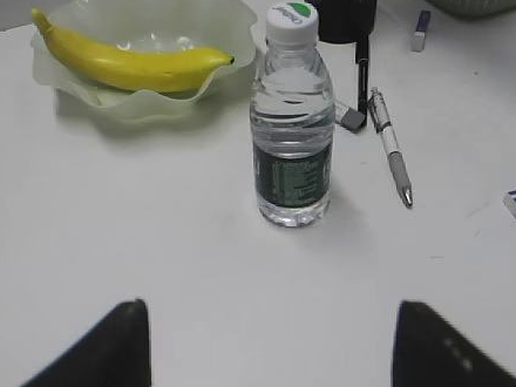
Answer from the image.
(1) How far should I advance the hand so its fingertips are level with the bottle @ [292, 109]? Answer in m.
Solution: 0.262 metres
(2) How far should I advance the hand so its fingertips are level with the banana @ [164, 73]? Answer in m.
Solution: 0.437 metres
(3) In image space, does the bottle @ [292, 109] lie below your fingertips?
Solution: no
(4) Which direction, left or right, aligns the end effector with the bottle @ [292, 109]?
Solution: right
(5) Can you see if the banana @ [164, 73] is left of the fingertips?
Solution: yes
